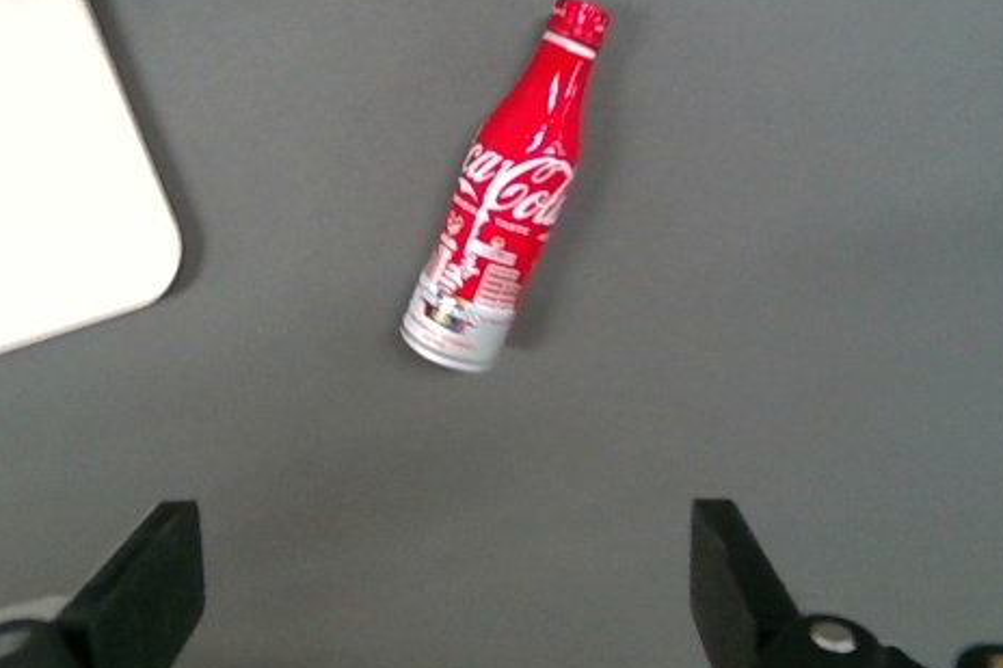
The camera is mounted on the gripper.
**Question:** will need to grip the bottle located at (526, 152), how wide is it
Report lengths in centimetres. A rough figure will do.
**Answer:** 5

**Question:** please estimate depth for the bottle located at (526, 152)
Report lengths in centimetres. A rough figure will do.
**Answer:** 39

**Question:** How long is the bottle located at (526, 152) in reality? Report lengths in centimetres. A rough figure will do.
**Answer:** 19

